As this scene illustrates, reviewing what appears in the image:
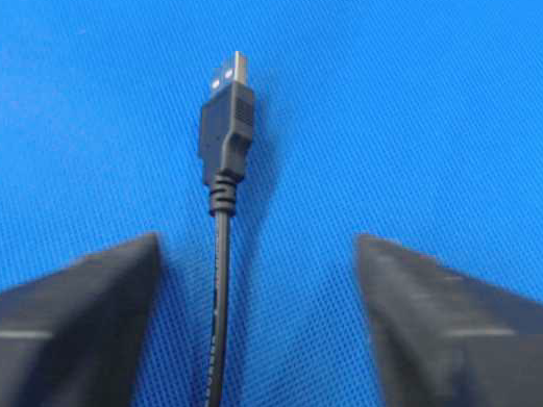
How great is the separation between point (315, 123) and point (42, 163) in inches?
2.66

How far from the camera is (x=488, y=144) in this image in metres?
0.170

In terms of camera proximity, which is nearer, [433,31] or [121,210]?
[121,210]

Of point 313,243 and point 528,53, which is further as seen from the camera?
point 528,53

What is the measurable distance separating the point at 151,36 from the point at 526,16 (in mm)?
104

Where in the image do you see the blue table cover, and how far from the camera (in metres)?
(436, 93), 0.177 metres

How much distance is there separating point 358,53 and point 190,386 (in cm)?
9.6

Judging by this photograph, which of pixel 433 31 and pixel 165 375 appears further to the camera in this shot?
pixel 433 31

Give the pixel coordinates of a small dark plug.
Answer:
(225, 135)

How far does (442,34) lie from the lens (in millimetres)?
186

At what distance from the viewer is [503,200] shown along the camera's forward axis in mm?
163

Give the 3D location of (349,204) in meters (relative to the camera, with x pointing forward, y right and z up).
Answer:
(0.161, 0.018, 0.000)

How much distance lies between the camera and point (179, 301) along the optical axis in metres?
0.163

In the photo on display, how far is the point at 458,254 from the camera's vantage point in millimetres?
167

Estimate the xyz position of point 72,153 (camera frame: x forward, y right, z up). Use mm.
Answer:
(165, -49, 12)

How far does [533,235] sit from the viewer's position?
0.159m

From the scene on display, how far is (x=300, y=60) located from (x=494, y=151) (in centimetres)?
5.5

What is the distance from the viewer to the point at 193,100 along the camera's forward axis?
17.4 cm

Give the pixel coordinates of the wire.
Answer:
(219,312)

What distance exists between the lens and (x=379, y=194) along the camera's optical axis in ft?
0.532
